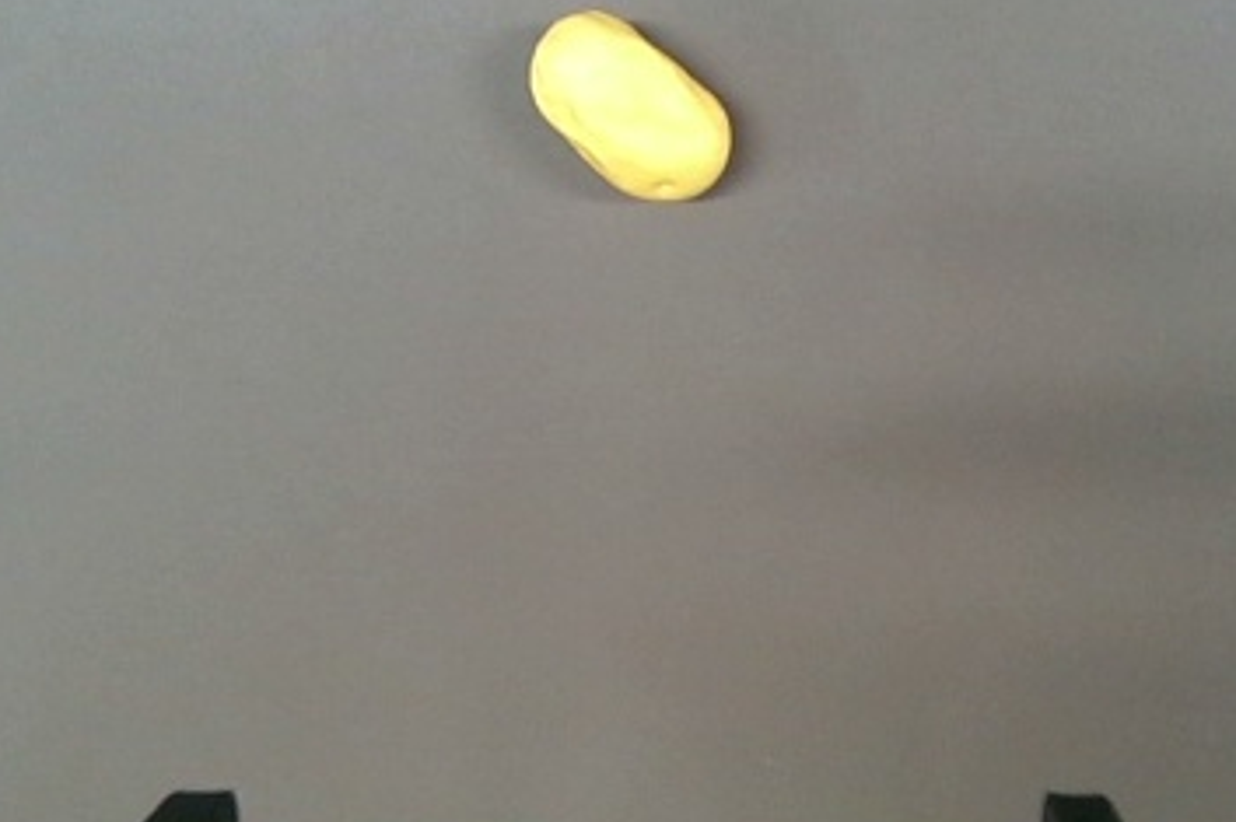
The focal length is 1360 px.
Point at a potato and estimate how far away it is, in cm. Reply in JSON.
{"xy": [632, 106], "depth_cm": 54.0}
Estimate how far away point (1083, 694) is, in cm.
66.3
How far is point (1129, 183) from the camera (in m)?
0.600
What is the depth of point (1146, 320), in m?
0.616
